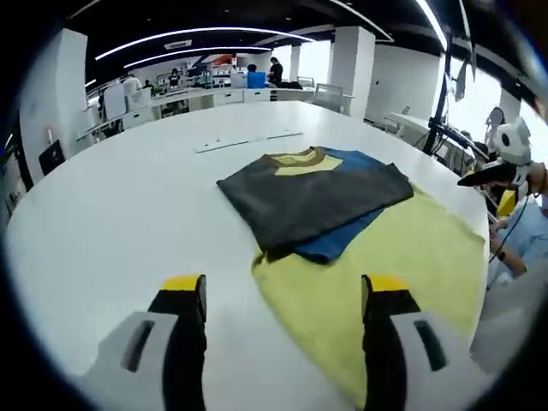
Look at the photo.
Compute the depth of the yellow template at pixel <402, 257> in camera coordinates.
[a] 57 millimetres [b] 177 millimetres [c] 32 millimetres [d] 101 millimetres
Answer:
b
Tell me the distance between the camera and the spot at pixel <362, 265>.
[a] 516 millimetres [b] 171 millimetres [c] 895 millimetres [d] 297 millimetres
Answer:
b
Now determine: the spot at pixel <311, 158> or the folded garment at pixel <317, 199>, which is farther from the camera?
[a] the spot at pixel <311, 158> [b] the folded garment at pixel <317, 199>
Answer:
a
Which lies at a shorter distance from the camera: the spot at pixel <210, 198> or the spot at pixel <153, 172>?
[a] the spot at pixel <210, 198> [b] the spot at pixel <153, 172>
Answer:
a
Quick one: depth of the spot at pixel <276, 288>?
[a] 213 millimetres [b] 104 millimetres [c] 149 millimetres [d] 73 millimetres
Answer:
c
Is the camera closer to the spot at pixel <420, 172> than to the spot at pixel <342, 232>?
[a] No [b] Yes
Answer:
a
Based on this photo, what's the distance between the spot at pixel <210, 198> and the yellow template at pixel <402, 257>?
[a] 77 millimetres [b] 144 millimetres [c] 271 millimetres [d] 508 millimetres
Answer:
c
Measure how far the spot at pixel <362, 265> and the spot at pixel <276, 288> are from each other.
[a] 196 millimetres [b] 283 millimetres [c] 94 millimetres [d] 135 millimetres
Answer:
c
